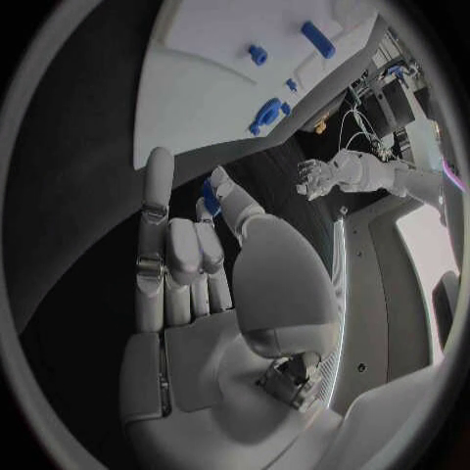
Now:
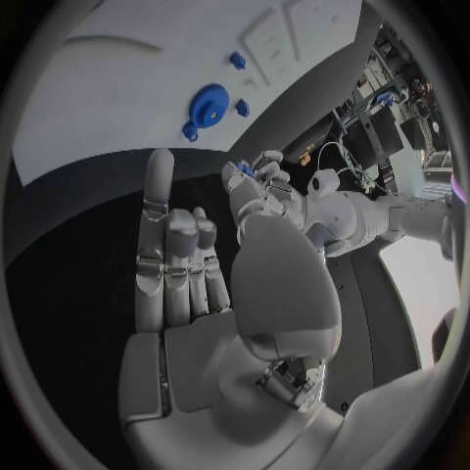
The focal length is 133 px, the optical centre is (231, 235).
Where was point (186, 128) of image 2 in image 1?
[252, 127]
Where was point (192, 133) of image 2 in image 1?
[256, 130]
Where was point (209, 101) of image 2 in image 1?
[271, 109]
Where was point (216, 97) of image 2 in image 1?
[275, 106]
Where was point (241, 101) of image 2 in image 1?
[285, 103]
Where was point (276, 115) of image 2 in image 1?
[303, 104]
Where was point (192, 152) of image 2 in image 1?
[246, 140]
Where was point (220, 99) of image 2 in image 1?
[277, 107]
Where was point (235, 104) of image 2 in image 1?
[281, 106]
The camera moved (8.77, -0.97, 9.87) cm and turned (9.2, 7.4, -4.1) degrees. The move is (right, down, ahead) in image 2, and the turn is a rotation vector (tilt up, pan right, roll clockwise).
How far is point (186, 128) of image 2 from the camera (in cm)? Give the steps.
Match in image 1: (252, 127)
Lens distortion: too large to triangulate
Estimated depth ≈ 16.3 cm
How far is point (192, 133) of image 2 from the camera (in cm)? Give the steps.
Match in image 1: (256, 130)
Lens distortion: too large to triangulate
Estimated depth ≈ 16.7 cm
